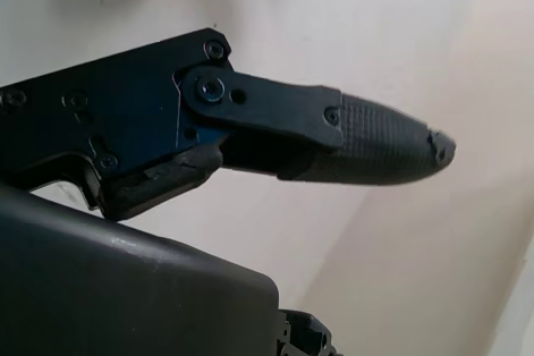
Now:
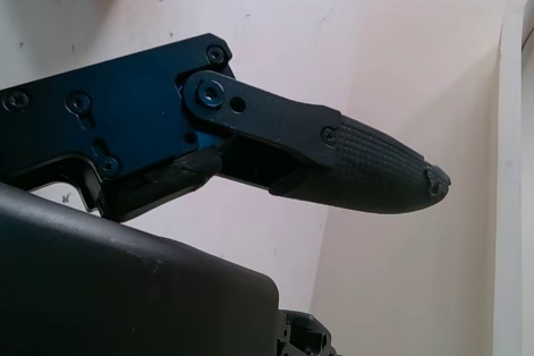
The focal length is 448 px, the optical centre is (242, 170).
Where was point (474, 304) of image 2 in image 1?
out of view
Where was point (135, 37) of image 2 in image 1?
[174, 16]
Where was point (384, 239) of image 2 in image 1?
[364, 317]
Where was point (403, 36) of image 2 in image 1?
[467, 128]
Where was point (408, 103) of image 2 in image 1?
[445, 195]
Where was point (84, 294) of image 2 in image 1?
on the gripper
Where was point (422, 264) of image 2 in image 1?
out of view
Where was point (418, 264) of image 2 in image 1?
out of view
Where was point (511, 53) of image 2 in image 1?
out of view
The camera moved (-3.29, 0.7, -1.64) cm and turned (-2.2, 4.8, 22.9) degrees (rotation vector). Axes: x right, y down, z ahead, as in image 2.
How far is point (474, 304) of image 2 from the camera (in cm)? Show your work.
Match in image 1: out of view, so can't triangulate
Depth ≈ 67.0 cm
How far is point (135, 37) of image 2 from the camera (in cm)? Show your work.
Match in image 1: (174, 16)
Lens distortion: small
Without the rotation = (174, 16) rotated by (2.2, -4.8, -22.9) degrees = (74, 41)
Shift in x = 74 − 135 = -61 px
Pixels from centre = 74 − 242 = -168 px
Depth = (focal length × move right − pixels from centre × move ahead) / shift = (448 × (-3.29) − (-168) × (-1.64)) / (-61) = (-1473.92 − 275.52) / (-61) = -1749.44 / (-61) = 28.7 cm
